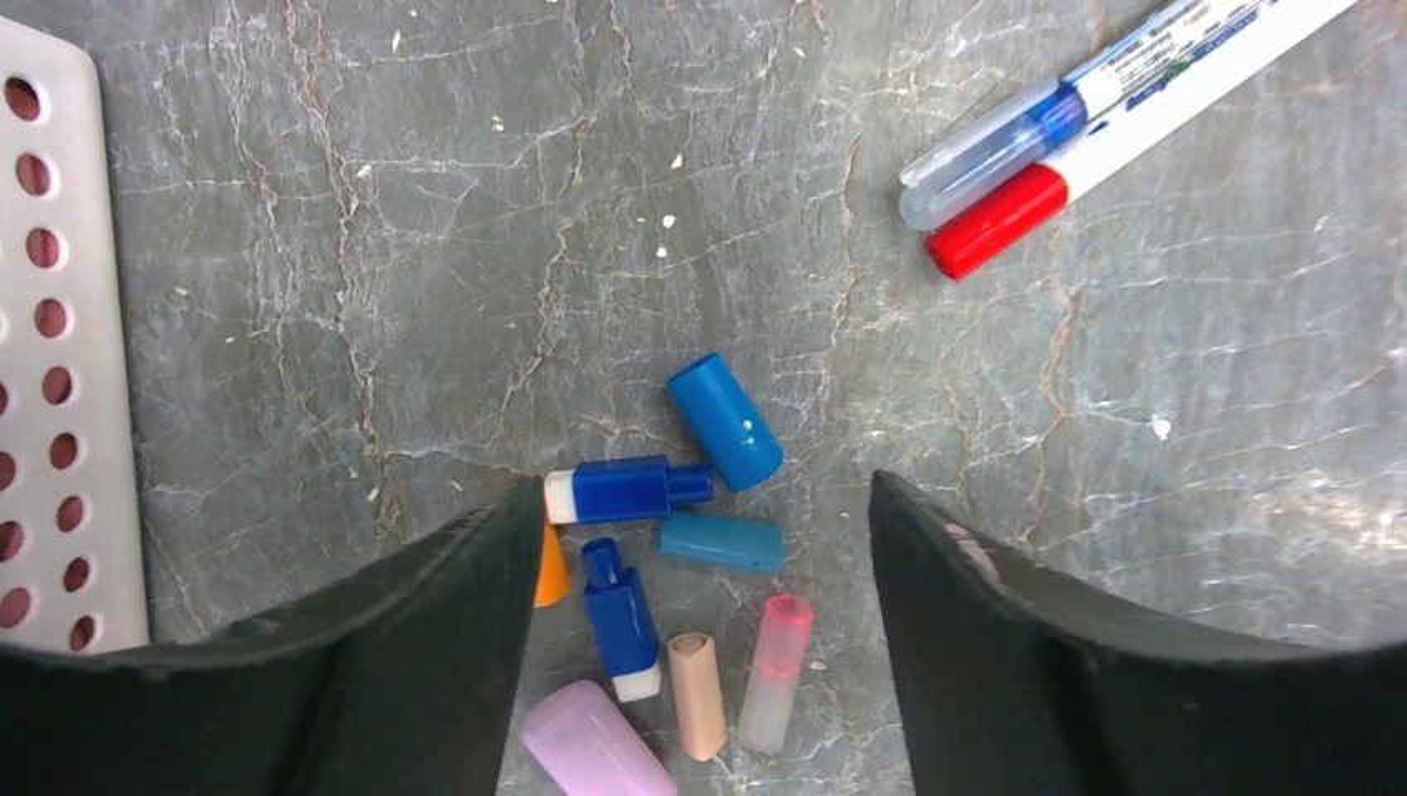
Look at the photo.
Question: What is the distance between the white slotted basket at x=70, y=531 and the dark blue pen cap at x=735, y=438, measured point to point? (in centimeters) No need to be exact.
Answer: ~15 centimeters

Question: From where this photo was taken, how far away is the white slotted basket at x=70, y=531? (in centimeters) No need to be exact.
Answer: Its depth is about 16 centimeters.

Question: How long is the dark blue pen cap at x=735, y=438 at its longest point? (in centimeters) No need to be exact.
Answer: About 3 centimeters.

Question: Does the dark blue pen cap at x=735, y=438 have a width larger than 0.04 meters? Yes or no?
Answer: No

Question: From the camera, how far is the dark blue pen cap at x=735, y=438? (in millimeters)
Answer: 165 millimeters.

